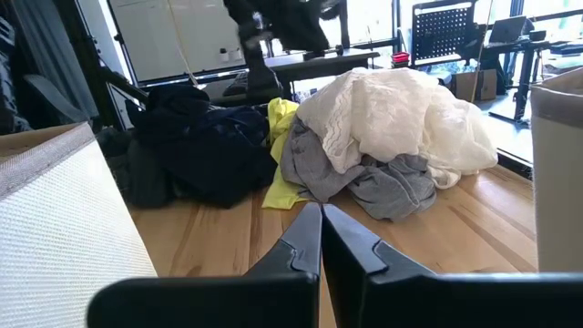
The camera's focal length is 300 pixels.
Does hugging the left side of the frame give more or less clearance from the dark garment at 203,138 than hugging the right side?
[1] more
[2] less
2
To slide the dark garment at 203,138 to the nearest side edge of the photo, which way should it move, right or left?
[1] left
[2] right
1
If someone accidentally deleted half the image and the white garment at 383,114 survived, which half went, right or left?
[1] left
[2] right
1
